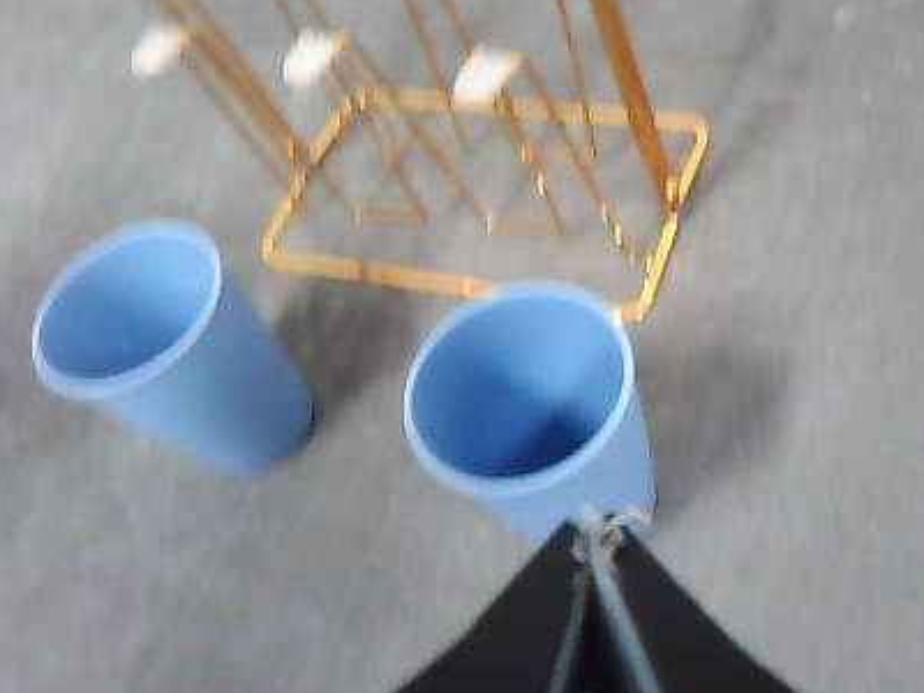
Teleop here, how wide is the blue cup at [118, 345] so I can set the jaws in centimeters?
7.3 cm.

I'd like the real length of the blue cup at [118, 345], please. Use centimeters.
11.6 cm.

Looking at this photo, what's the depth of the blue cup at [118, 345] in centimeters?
47.1 cm.

